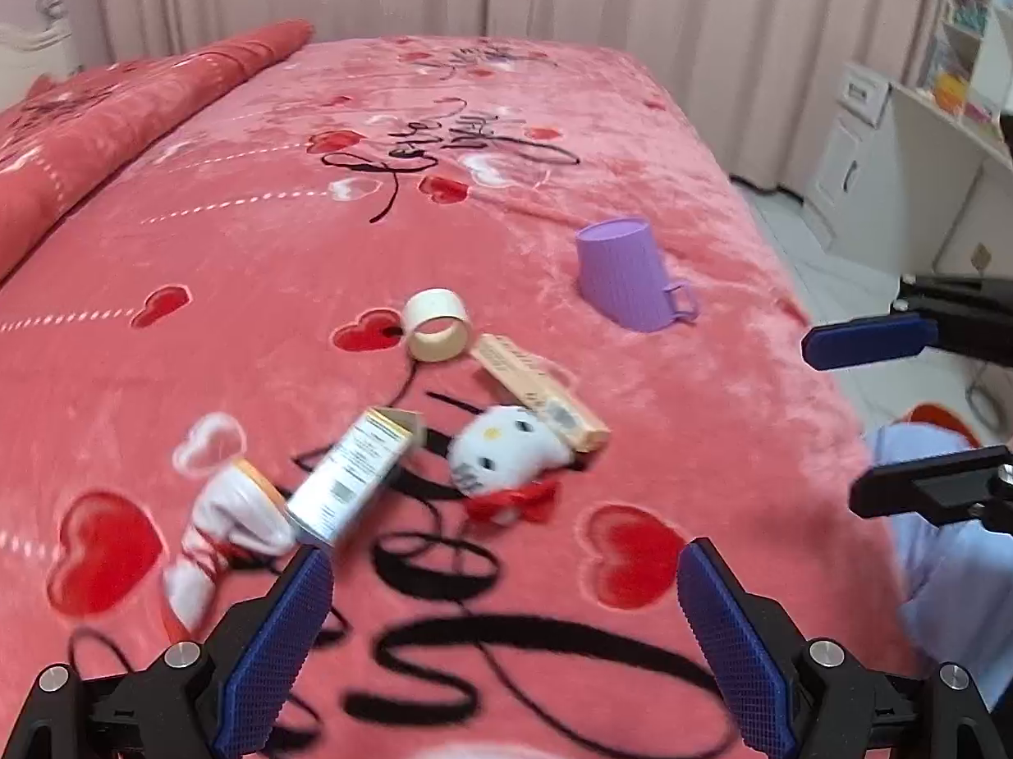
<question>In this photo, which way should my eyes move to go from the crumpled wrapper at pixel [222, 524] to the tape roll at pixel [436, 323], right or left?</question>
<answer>right</answer>
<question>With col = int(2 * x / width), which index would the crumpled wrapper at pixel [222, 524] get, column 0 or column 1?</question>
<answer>column 0</answer>
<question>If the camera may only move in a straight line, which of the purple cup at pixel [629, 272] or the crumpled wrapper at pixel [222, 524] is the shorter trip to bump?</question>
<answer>the crumpled wrapper</answer>
